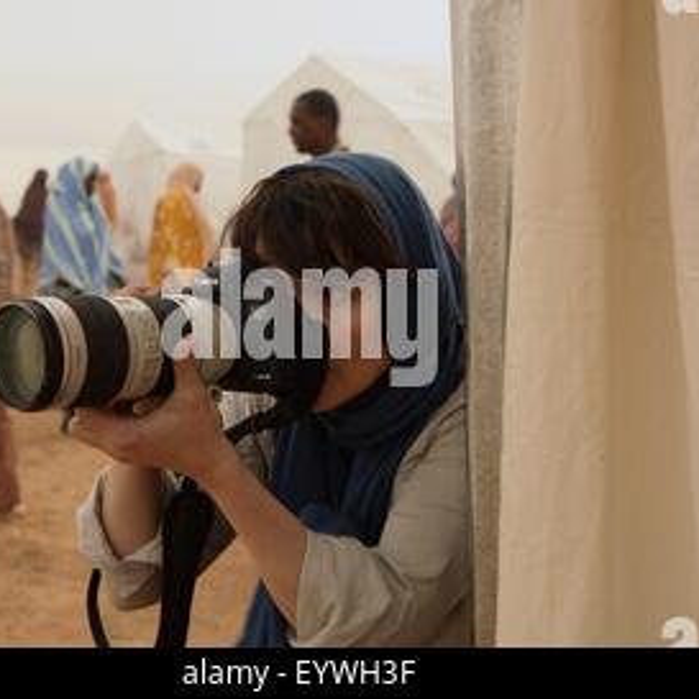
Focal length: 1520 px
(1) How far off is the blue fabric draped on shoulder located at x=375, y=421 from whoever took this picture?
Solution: Approximately 215.6 cm.
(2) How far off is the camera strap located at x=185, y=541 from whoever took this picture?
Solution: Approximately 215.9 cm.
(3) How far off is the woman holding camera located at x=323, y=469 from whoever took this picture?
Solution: Approximately 227.5 cm.
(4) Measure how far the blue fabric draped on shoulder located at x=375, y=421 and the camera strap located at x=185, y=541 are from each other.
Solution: Approximately 31.9 cm.
